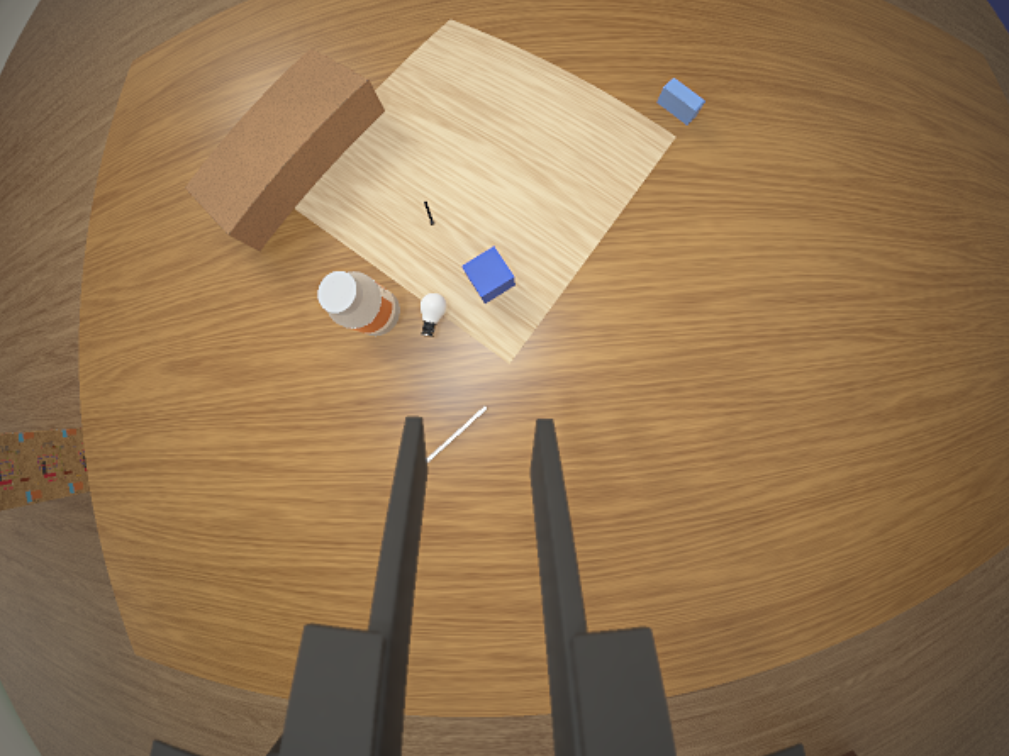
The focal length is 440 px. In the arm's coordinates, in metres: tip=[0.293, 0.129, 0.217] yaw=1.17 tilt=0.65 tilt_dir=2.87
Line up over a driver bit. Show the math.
Driver bit: pixel (451, 438)
Going straight down, the gripper lands at: (508, 407)
Gap right in the image: about -0.047 m
Gap up in the image: about -0.027 m
Image right, in the arm's axes = (cos(yaw), sin(yaw)) = (cos(1.17), sin(1.17)) = (0.390, 0.921)
Image up, in the arm's axes = (-sin(yaw), cos(yaw)) = (-0.921, 0.390)
Move = gap right * image right + gap up * image up = -0.047 * (0.390, 0.921) + (-0.027) * (-0.921, 0.390) = (0.007, -0.054) m
New position = tip + move = (0.293, 0.129) + (0.007, -0.054) = (0.300, 0.075) m
Distance to move = sqrt(0.007^2 + (-0.054)^2) = 0.054 m
Lined up before the move (within 0.02 m)? 0.054 >= 0.02, so no
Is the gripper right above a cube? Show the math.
Cube: pixel (489, 275)
Going straight down, the gripper lands at: (508, 407)
Gap right in the image: about -0.016 m
Gap up in the image: about 0.105 m
Image right, in the arm's axes = (cos(yaw), sin(yaw)) = (cos(1.17), sin(1.17)) = (0.390, 0.921)
Image up, in the arm's axes = (-sin(yaw), cos(yaw)) = (-0.921, 0.390)
Move = gap right * image right + gap up * image up = -0.016 * (0.390, 0.921) + 0.105 * (-0.921, 0.390) = (-0.103, 0.026) m
New position = tip + move = (0.293, 0.129) + (-0.103, 0.026) = (0.190, 0.155) m
Distance to move = sqrt((-0.103)^2 + 0.026^2) = 0.106 m
Lined up (within 0.02 m)? 0.106 >= 0.02, so no
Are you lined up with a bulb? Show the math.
Bulb: pixel (431, 312)
Going straight down, the gripper lands at: (508, 407)
Gap right in the image: about -0.063 m
Gap up in the image: about 0.077 m
Image right, in the arm's axes = (cos(yaw), sin(yaw)) = (cos(1.17), sin(1.17)) = (0.390, 0.921)
Image up, in the arm's axes = (-sin(yaw), cos(yaw)) = (-0.921, 0.390)
Move = gap right * image right + gap up * image up = -0.063 * (0.390, 0.921) + 0.077 * (-0.921, 0.390) = (-0.095, -0.028) m
New position = tip + move = (0.293, 0.129) + (-0.095, -0.028) = (0.198, 0.101) m
Distance to move = sqrt((-0.095)^2 + (-0.028)^2) = 0.099 m
Lined up (within 0.02 m)? 0.099 >= 0.02, so no
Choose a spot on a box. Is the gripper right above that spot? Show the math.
Box: pixel (284, 146)
Going straight down, the gripper lands at: (508, 407)
Gap right in the image: about -0.203 m
Gap up in the image: about 0.229 m
Image right, in the arm's axes = (cos(yaw), sin(yaw)) = (cos(1.17), sin(1.17)) = (0.390, 0.921)
Image up, in the arm's axes = (-sin(yaw), cos(yaw)) = (-0.921, 0.390)
Move = gap right * image right + gap up * image up = -0.203 * (0.390, 0.921) + 0.229 * (-0.921, 0.390) = (-0.290, -0.098) m
New position = tip + move = (0.293, 0.129) + (-0.290, -0.098) = (0.003, 0.031) m
Distance to move = sqrt((-0.290)^2 + (-0.098)^2) = 0.306 m
Lined up (within 0.02 m)? 0.306 >= 0.02, so no
